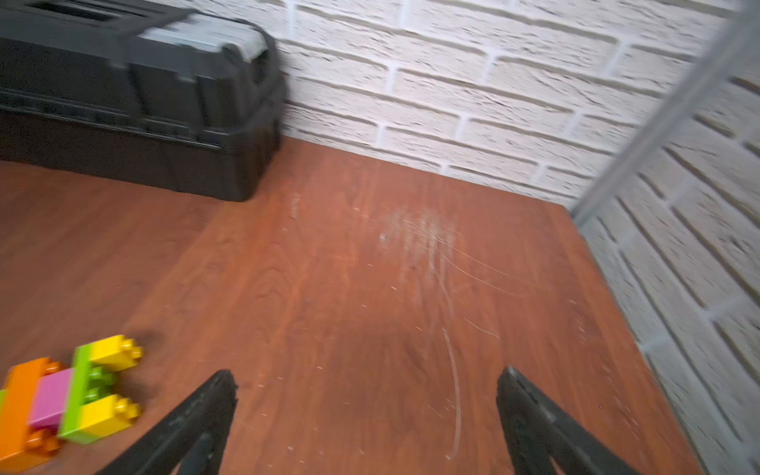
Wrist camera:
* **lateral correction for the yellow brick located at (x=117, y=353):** left
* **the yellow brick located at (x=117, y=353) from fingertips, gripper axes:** left by 21.2 cm; down by 9.8 cm; forward by 9.4 cm
